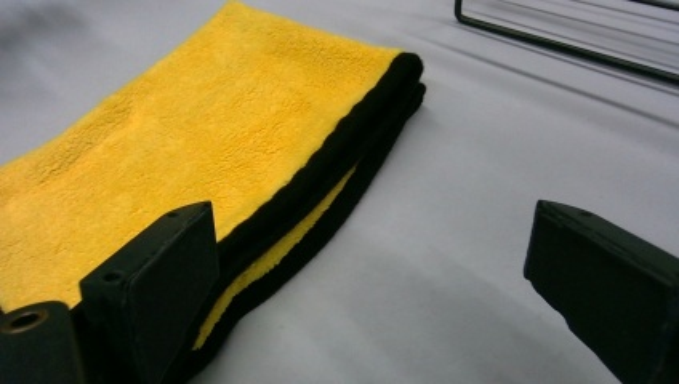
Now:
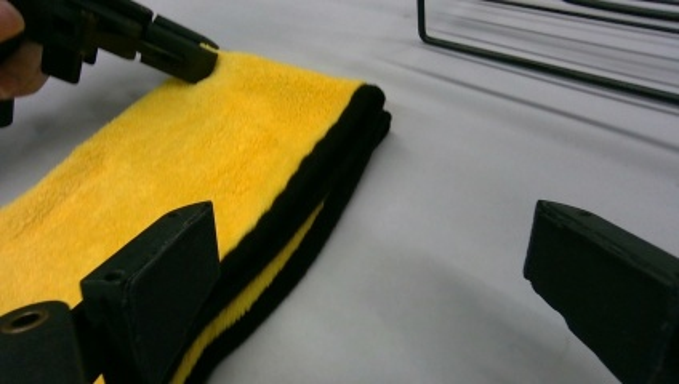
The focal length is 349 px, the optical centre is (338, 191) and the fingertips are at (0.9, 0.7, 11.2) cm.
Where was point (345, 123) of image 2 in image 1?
[383, 90]
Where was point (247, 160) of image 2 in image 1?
[279, 121]
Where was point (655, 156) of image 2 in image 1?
out of view
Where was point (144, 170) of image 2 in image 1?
[173, 125]
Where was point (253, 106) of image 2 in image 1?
[286, 70]
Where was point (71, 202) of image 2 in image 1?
[98, 152]
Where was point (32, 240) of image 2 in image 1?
[59, 186]
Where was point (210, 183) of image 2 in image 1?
[241, 141]
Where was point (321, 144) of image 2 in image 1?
[358, 108]
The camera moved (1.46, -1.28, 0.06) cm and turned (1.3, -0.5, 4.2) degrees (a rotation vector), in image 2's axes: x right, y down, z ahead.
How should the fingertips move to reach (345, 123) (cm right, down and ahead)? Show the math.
Same point in image 1: (383, 90)
Lens distortion: small
Without the rotation = (383, 90) rotated by (-1.3, 0.5, -4.2) degrees = (379, 95)
Shift in x = 379 - 345 = 34 px
Pixels from centre = 379 - 338 = 41 px
Depth = (focal length * move right - pixels from centre * move ahead) / shift = (349 * 1.46 - 41 * 0.06) / 34 = (509.54 - 2.46) / 34 = 507.08 / 34 = 14.9 cm
Right of the camera = (x - centre x) * depth / focal length = (345 - 338) * 14.9 / 349 = 0.3 cm
Down from the camera = (y - centre y) * depth / focal length = (123 - 191) * 14.9 / 349 = -2.9 cm
Offset = (right, down, depth) - fingertips = (0.3, -2.9, 14.9) - (0.9, 0.7, 11.2) = (-0.6, -3.6, 3.7) cm
Would closing now pinch that exact spot? no
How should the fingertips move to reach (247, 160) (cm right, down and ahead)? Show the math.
Same point in image 1: (279, 121)
Lens distortion: small
Without the rotation = (279, 121) rotated by (-1.3, 0.5, -4.2) degrees = (278, 134)
Shift in x = 278 - 247 = 31 px
Pixels from centre = 278 - 338 = -60 px
Depth = (focal length * move right - pixels from centre * move ahead) / shift = (349 * 1.46 - (-60) * 0.06) / 31 = (509.54 - (-3.6)) / 31 = 513.14 / 31 = 16.6 cm
Right of the camera = (x - centre x) * depth / focal length = (247 - 338) * 16.6 / 349 = -4.3 cm
Down from the camera = (y - centre y) * depth / focal length = (160 - 191) * 16.6 / 349 = -1.5 cm
Offset = (right, down, depth) - fingertips = (-4.3, -1.5, 16.6) - (0.9, 0.7, 11.2) = (-5.2, -2.2, 5.4) cm
Would closing now pinch that exact spot? no
